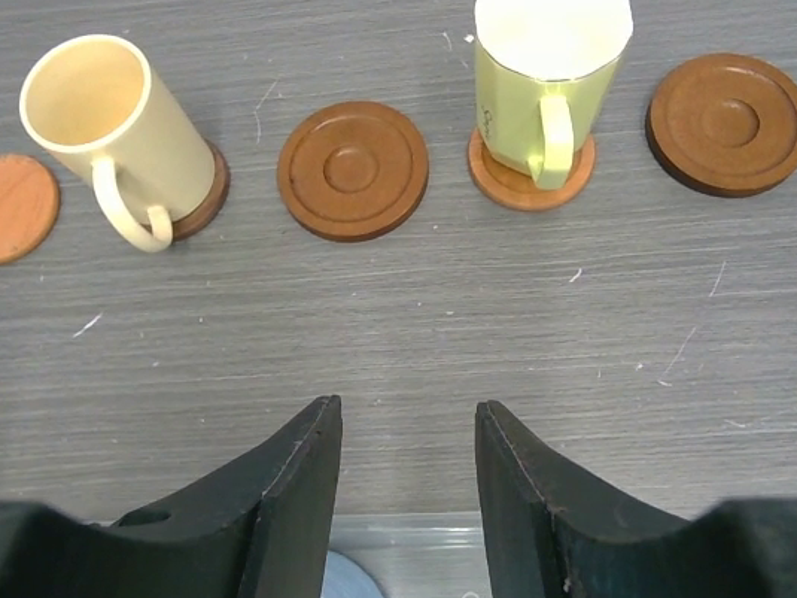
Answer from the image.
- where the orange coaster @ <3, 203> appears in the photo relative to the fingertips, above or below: above
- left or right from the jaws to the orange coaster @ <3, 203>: left
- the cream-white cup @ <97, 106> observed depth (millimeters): 381
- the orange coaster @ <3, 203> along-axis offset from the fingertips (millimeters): 277
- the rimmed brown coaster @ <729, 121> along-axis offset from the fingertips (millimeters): 297
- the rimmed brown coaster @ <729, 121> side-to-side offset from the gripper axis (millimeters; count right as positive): +222
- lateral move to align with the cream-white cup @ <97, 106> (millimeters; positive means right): -207
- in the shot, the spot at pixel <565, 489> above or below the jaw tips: below
